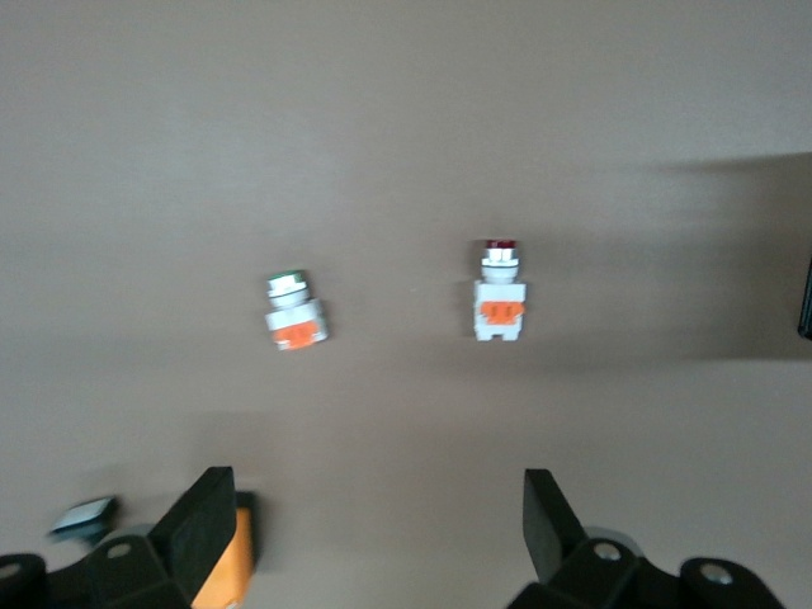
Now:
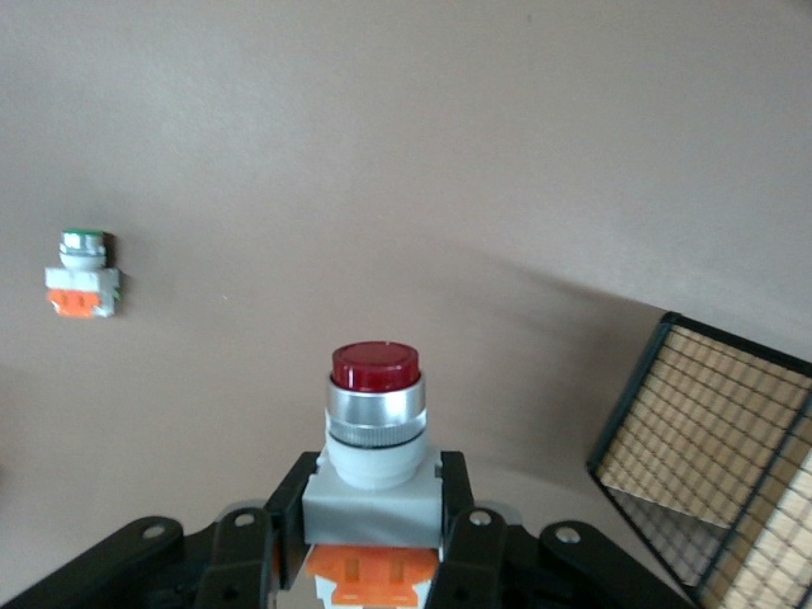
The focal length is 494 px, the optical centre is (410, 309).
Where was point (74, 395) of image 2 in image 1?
[313, 419]
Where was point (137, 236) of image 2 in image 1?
[323, 263]
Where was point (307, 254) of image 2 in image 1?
[472, 225]
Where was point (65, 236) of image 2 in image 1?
[270, 283]
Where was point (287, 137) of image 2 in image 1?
[422, 129]
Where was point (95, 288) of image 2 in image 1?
[310, 317]
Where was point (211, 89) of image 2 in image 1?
[346, 113]
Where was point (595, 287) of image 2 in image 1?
[750, 155]
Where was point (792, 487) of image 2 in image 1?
out of view
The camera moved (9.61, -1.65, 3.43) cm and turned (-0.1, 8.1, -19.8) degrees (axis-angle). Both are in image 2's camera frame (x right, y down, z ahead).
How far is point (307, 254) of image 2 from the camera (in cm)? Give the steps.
Same point in image 1: (472, 225)
Lens distortion: small
Without the rotation = (472, 225) rotated by (0.1, -8.1, 19.8) degrees = (428, 239)
Parallax in x = 428 - 307 = 121 px
Pixels from centre = 428 - 410 = 18 px
Depth = (focal length * move right - pixels from centre * move ahead) / parallax = (494 * 9.61 - 18 * 3.43) / 121 = (4747.34 - 61.74) / 121 = 4685.6 / 121 = 38.7 cm
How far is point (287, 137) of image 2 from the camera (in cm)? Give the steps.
Same point in image 1: (422, 129)
Lens distortion: small
Without the rotation = (422, 129) rotated by (0.1, -8.1, 19.8) degrees = (414, 131)
Parallax in x = 414 - 287 = 127 px
Pixels from centre = 414 - 410 = 4 px
Depth = (focal length * move right - pixels from centre * move ahead) / parallax = (494 * 9.61 - 4 * 3.43) / 127 = (4747.34 - 13.72) / 127 = 4733.62 / 127 = 37.3 cm
